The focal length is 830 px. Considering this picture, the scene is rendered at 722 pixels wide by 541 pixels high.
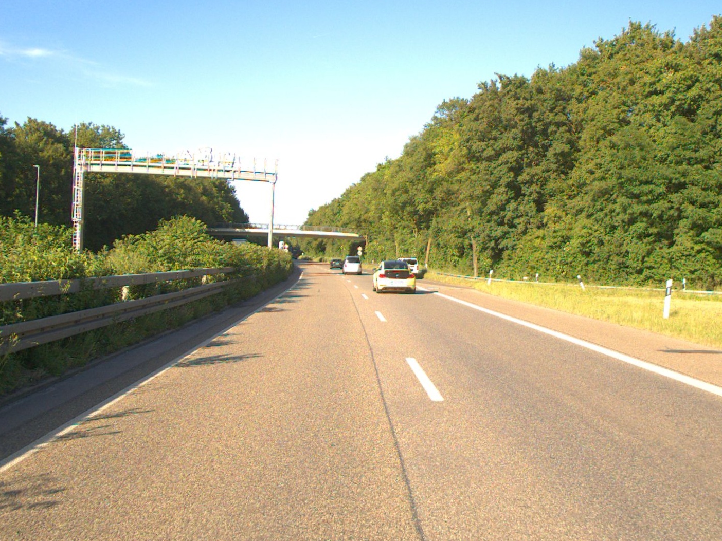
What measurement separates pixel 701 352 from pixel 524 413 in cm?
739

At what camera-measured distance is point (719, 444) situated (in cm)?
704

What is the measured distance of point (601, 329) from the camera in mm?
19188

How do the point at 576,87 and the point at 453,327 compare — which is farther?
the point at 576,87

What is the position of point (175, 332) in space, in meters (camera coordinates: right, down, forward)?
(-3.79, 1.20, 17.14)

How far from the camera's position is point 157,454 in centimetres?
660

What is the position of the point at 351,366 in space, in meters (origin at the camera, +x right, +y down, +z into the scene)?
(-0.13, 1.32, 12.00)

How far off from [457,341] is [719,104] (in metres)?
32.9

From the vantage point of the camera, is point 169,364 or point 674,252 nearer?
point 169,364

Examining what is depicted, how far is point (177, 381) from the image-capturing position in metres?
10.4

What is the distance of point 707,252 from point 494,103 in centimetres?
2309

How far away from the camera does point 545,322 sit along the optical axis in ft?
69.3

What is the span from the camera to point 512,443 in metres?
7.12

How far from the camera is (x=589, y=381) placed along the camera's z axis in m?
10.6

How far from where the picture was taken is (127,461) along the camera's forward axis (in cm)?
634

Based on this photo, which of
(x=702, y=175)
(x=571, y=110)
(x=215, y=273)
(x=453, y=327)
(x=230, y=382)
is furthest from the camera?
(x=571, y=110)

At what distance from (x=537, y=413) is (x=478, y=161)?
56848 millimetres

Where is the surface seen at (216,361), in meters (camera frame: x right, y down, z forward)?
(-2.15, 1.29, 12.48)

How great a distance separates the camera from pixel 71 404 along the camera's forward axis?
342 inches

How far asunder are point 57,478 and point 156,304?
1107cm

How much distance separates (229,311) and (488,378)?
14801mm

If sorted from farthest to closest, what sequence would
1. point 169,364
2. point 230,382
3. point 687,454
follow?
point 169,364 > point 230,382 > point 687,454

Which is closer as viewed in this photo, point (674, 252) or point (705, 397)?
point (705, 397)
